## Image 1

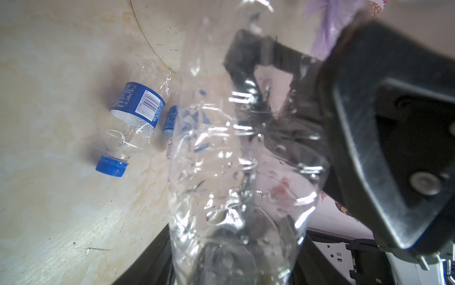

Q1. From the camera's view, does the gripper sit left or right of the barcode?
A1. right

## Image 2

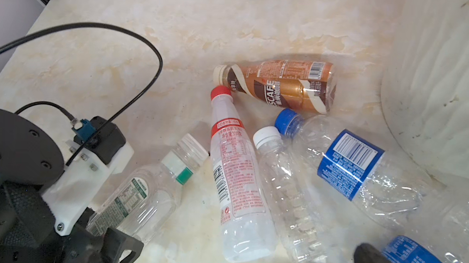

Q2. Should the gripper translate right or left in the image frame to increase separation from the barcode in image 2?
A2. left

